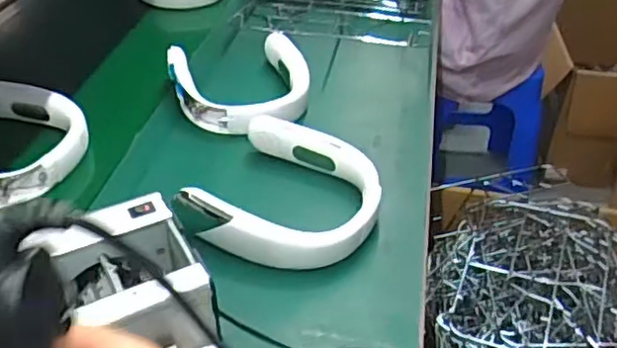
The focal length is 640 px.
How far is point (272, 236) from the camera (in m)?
0.693
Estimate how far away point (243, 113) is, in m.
0.887
